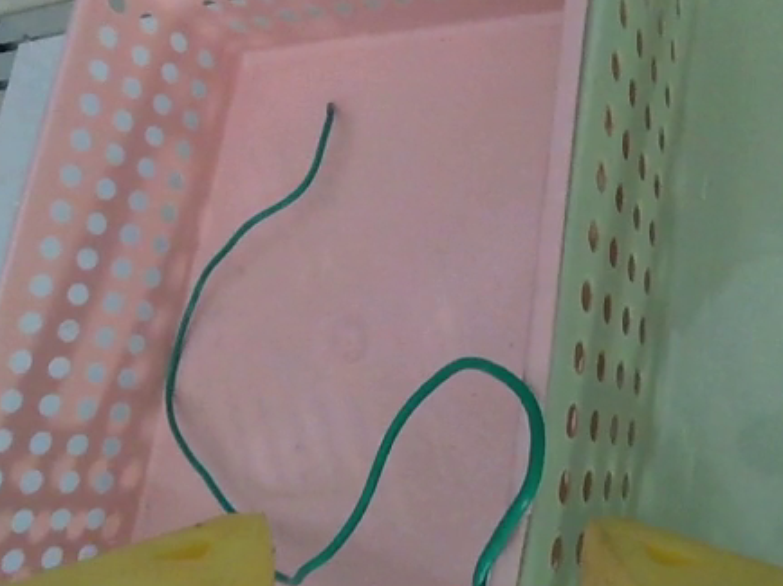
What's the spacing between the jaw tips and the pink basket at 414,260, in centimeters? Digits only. 18.0
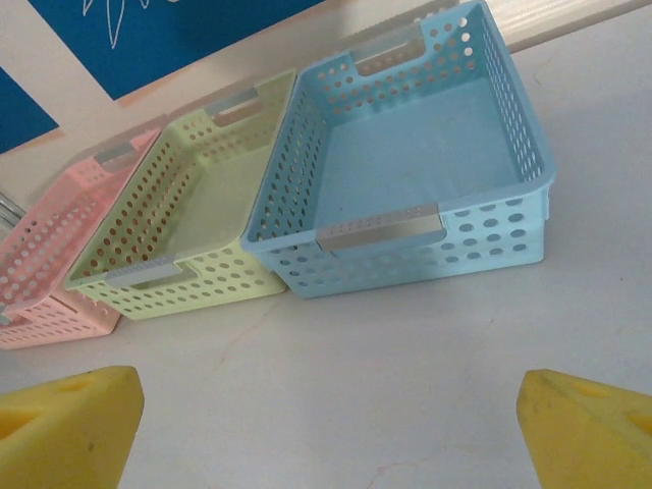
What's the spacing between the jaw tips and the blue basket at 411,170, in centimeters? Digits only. 33.1
